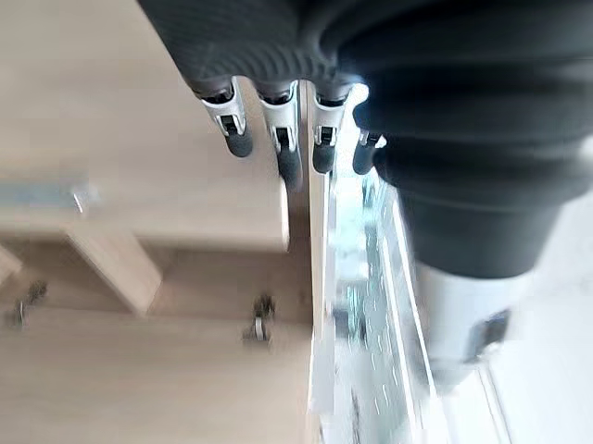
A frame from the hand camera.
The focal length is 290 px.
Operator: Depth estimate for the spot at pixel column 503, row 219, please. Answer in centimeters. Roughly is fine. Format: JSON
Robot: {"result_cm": 7}
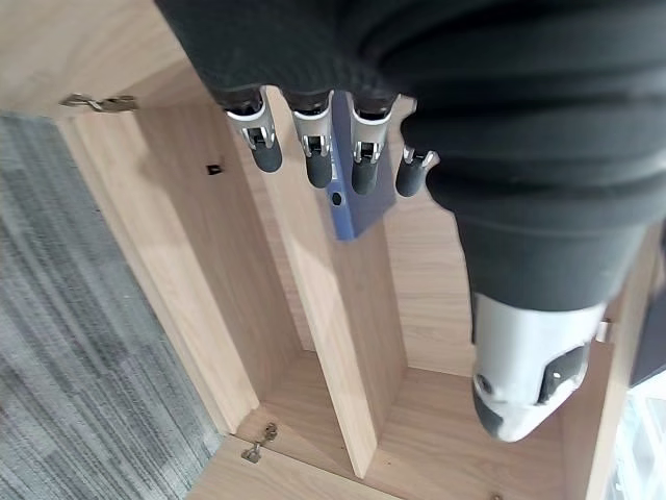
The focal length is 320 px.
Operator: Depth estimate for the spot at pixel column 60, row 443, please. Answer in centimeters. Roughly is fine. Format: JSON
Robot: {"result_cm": 59}
